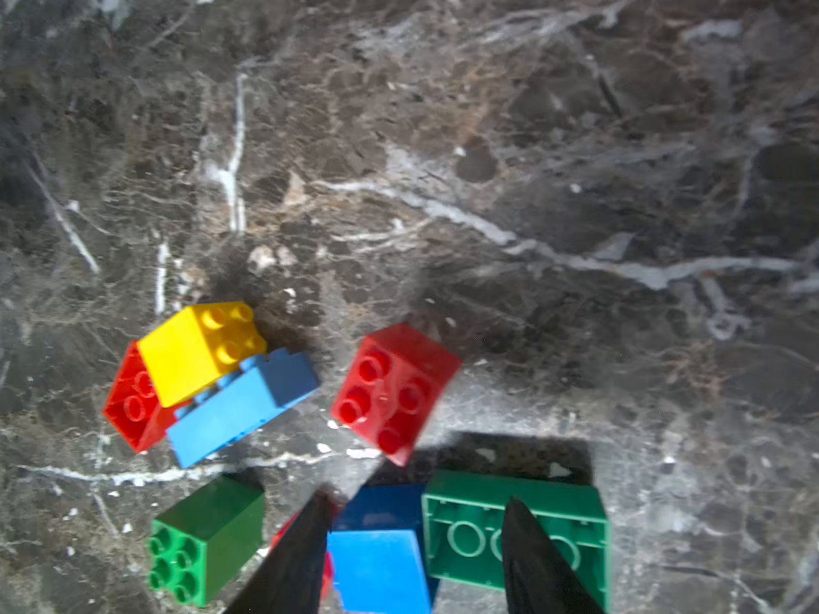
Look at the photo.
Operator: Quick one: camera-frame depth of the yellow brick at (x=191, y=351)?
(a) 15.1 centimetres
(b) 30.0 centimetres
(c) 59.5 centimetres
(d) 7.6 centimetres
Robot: (a)
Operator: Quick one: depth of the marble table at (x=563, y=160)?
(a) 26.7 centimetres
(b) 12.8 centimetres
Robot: (b)
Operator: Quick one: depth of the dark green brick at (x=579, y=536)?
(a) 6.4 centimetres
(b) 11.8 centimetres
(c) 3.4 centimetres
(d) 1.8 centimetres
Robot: (b)
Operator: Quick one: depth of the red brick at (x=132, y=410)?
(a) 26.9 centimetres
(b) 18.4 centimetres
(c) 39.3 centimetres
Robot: (b)
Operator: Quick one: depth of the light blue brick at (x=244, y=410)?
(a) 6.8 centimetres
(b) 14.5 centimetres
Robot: (b)
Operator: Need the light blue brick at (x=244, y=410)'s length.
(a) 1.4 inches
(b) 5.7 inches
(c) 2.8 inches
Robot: (c)
